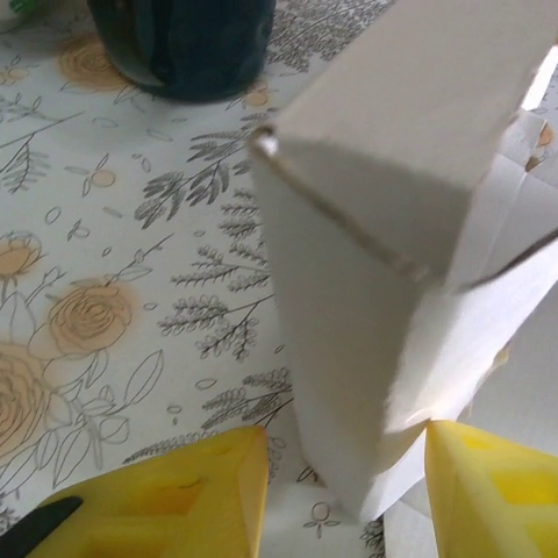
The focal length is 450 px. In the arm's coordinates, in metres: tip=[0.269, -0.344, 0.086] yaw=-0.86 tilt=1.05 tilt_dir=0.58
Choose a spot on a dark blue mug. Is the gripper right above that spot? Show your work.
Dark blue mug: at (184, 49)
Going straight down, the gripper lands at: (302, 494)
Gap right in the image: about -0.065 m
Gap up in the image: about 0.170 m
Image right, in the arm's axes = (cos(yaw), sin(yaw)) = (cos(-0.86), sin(-0.86)) = (0.652, -0.758)
Image up, in the arm's axes = (-sin(yaw), cos(yaw)) = (0.758, 0.652)
Move = gap right * image right + gap up * image up = -0.065 * (0.652, -0.758) + 0.170 * (0.758, 0.652) = (0.086, 0.160) m
Target = tip + move = (0.269, -0.344) + (0.086, 0.160) = (0.355, -0.184) m
Distance to move = sqrt(0.086^2 + 0.160^2) = 0.182 m
Lined up (within 0.02 m)? 0.182 >= 0.02, so no
